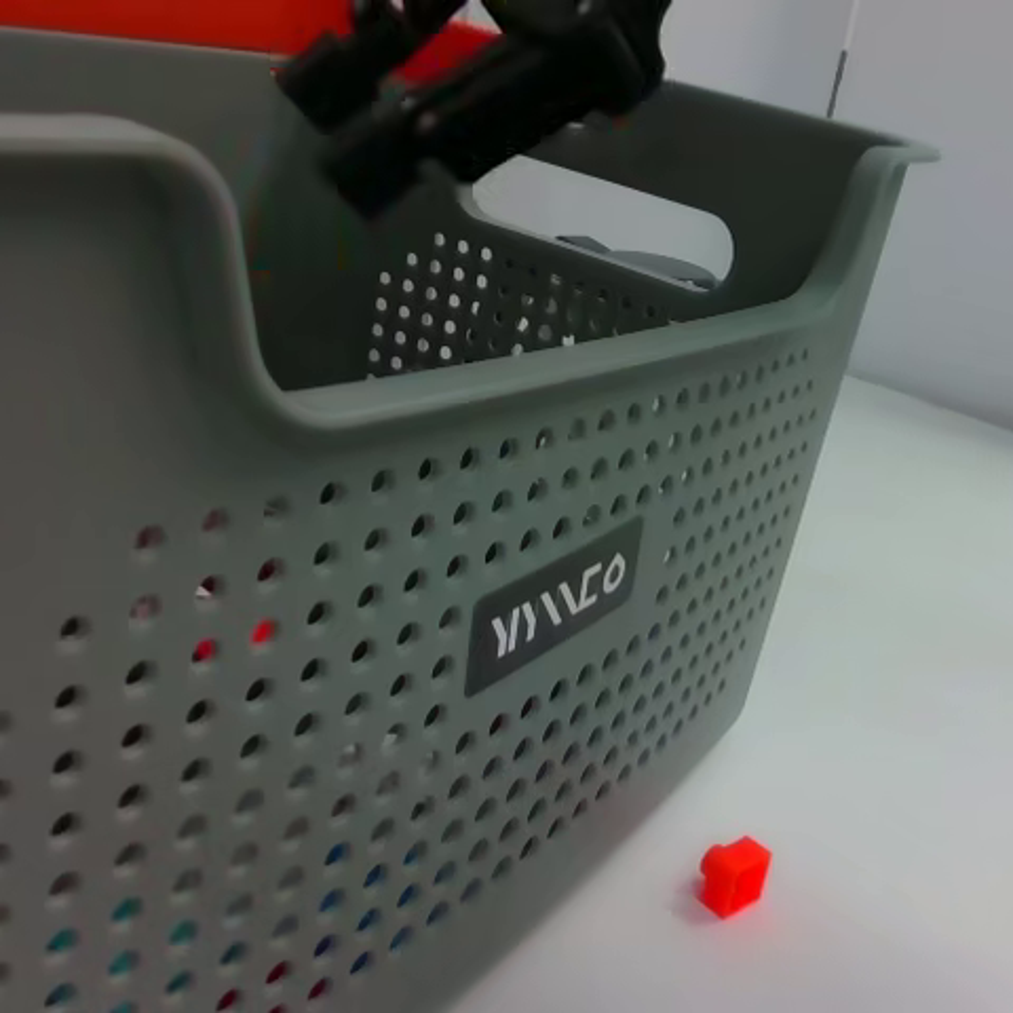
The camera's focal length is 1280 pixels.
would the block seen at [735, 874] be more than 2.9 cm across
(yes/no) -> no
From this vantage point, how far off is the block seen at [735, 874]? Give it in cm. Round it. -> 34
